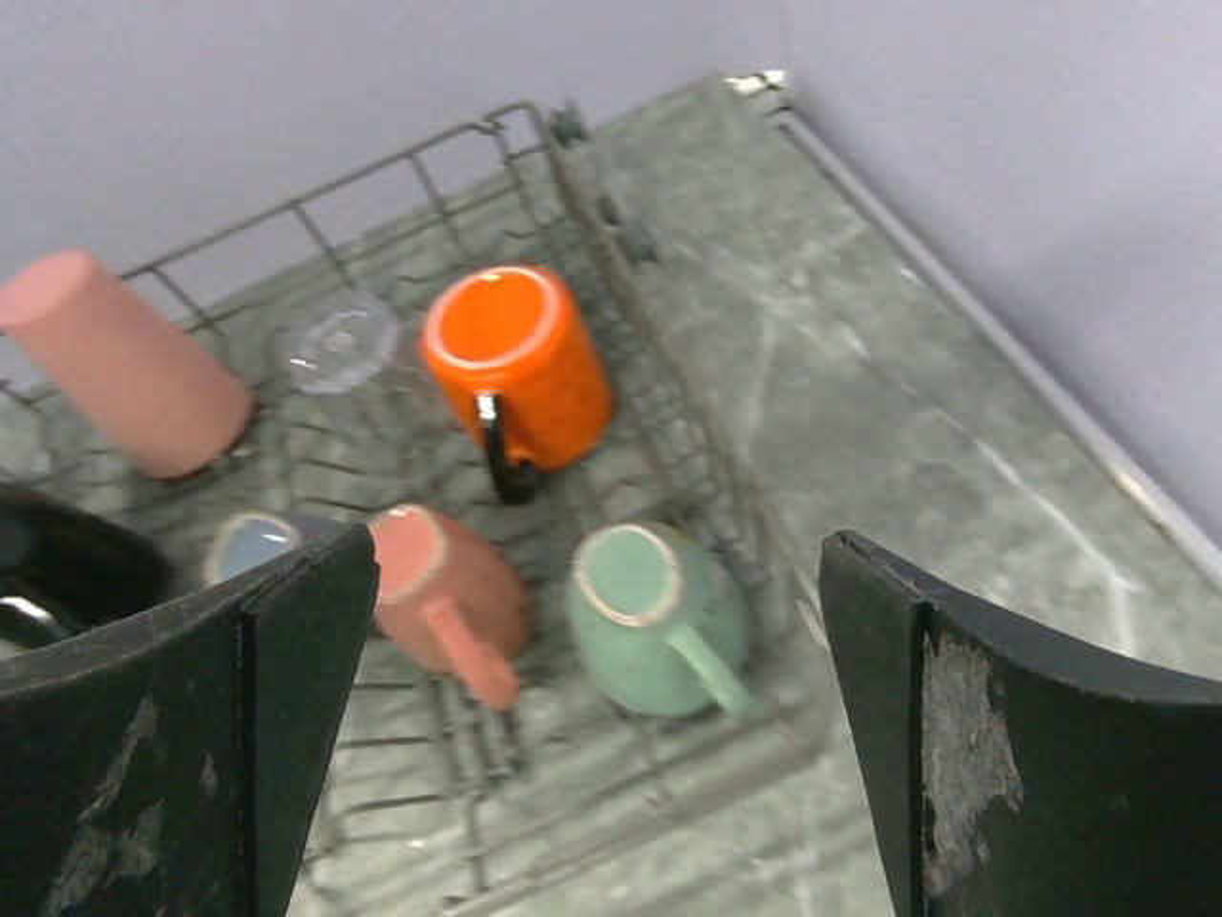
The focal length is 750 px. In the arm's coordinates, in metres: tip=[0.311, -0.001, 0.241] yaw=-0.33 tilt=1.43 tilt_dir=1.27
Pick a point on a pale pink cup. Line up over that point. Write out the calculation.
Pale pink cup: at (146, 383)
Spot straight below the gripper: (732, 749)
Gap right in the picture: about -0.326 m
Gap up in the picture: about 0.204 m
Picture right, in the arm's axes = (cos(yaw), sin(yaw)) = (cos(-0.33), sin(-0.33)) = (0.946, -0.324)
Picture up, in the arm's axes = (-sin(yaw), cos(yaw)) = (0.324, 0.946)
Move = gap right * picture right + gap up * picture up = -0.326 * (0.946, -0.324) + 0.204 * (0.324, 0.946) = (-0.242, 0.299) m
New position = tip + move = (0.311, -0.001) + (-0.242, 0.299) = (0.069, 0.298) m
Length of the move = sqrt((-0.242)^2 + 0.299^2) = 0.385 m
Lined up already (within 0.02 m)? 0.385 >= 0.02, so no
